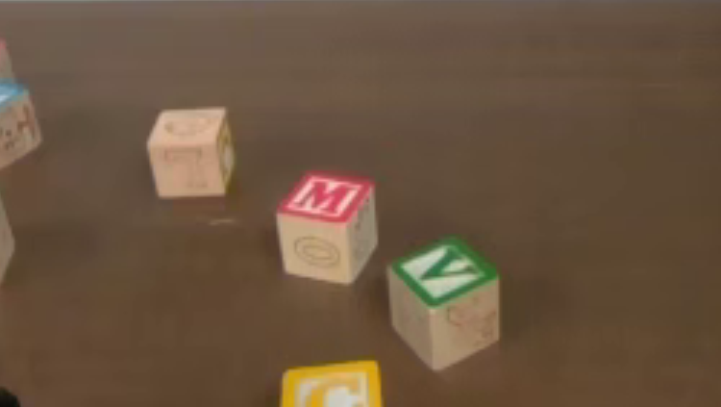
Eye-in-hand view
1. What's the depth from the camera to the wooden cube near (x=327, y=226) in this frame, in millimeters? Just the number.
366
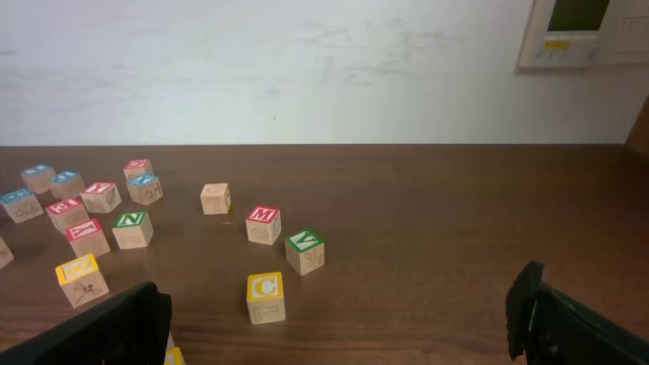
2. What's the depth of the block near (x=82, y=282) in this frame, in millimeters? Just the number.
300
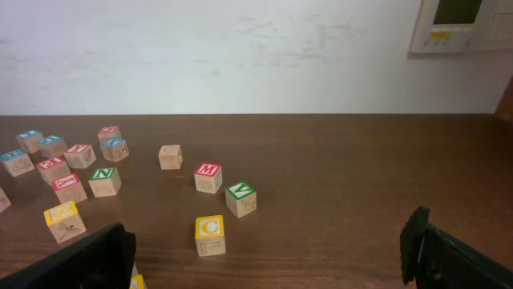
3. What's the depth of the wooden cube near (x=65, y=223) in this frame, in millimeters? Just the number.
299
